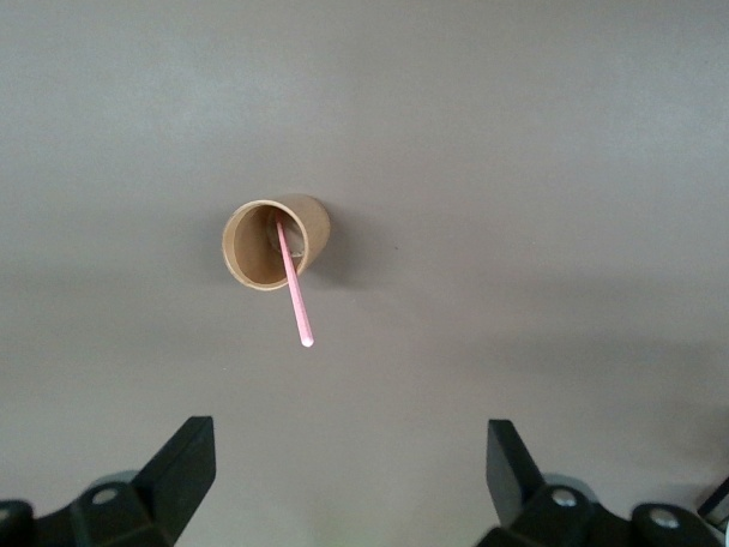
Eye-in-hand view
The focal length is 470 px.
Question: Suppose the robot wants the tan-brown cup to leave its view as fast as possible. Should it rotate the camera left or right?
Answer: Right

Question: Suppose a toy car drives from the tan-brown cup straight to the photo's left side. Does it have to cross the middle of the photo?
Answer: No

